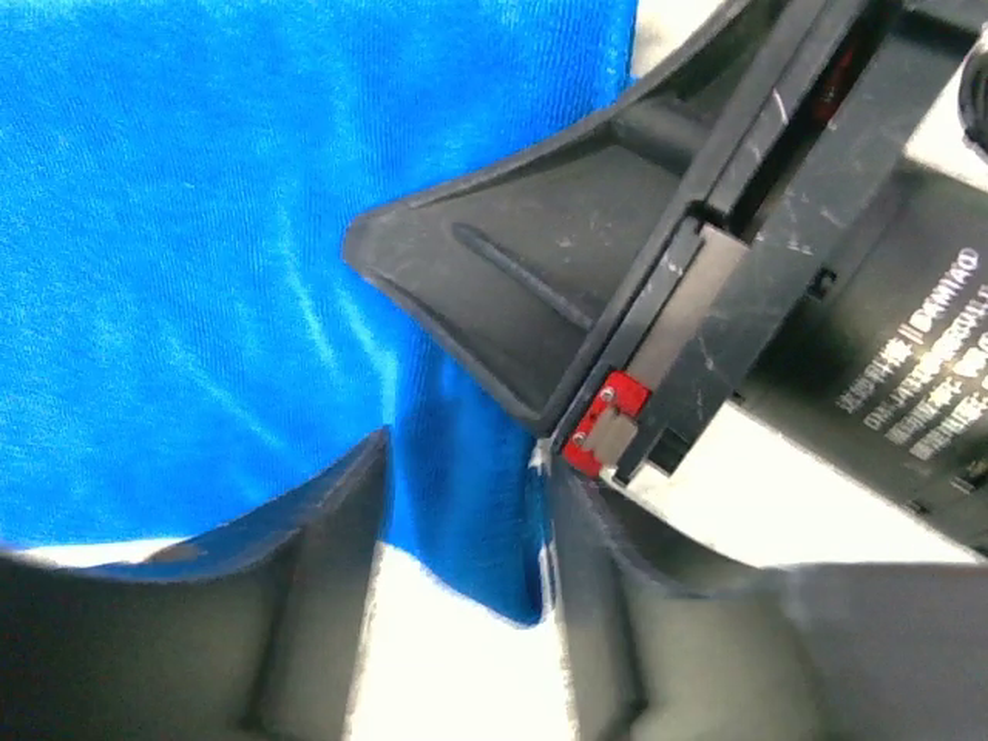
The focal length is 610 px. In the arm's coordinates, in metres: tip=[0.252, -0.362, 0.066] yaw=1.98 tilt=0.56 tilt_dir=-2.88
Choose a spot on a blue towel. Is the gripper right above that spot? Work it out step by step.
Blue towel: pixel (196, 355)
Where the gripper would land: (460, 379)
Offset right in the image: about -0.082 m
Offset up in the image: about 0.009 m
Image right, in the arm's axes = (cos(yaw), sin(yaw)) = (cos(1.98), sin(1.98)) = (-0.398, 0.917)
Image up, in the arm's axes = (-sin(yaw), cos(yaw)) = (-0.917, -0.398)
Move = offset right * image right + offset up * image up = -0.082 * (-0.398, 0.917) + 0.009 * (-0.917, -0.398) = (0.024, -0.079) m
New position = tip + move = (0.252, -0.362) + (0.024, -0.079) = (0.276, -0.441) m
Length of the move = sqrt(0.024^2 + (-0.079)^2) = 0.083 m
Lined up (within 0.02 m)? 0.083 >= 0.02, so no
